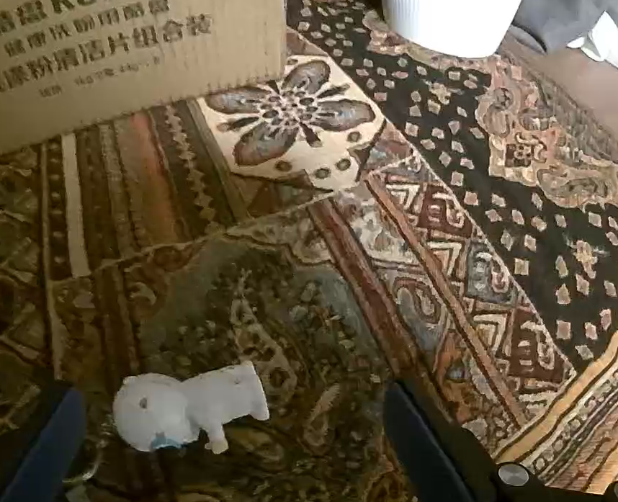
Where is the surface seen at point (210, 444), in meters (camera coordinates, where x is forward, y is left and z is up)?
(0.127, 0.029, -0.061)

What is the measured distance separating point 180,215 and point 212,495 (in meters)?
0.12

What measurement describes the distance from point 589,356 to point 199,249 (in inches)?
7.24

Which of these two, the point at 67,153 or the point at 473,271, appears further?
the point at 67,153

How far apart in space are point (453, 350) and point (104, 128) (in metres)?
0.22

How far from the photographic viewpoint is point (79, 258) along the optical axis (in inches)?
7.16

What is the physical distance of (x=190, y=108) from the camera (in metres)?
0.25

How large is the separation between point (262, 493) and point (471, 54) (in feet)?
1.09

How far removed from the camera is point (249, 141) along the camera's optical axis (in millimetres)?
233

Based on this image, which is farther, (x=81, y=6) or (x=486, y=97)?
(x=486, y=97)

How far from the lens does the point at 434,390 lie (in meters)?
0.16

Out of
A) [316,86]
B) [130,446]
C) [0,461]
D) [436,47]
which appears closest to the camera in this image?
[0,461]

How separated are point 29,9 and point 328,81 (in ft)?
0.61

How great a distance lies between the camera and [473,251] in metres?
0.20

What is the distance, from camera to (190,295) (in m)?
0.17

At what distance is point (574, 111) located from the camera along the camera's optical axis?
28.6cm

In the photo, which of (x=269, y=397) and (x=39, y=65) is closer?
(x=269, y=397)

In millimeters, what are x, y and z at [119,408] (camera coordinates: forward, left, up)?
(124, 59, -50)

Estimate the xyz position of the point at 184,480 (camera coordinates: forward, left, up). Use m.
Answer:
(0.130, 0.039, -0.078)

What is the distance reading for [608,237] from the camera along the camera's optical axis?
211mm

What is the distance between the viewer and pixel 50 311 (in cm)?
16.5

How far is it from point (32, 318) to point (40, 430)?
10.7 cm

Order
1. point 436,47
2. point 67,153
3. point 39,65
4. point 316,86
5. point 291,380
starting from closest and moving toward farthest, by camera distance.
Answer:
point 291,380
point 39,65
point 67,153
point 316,86
point 436,47
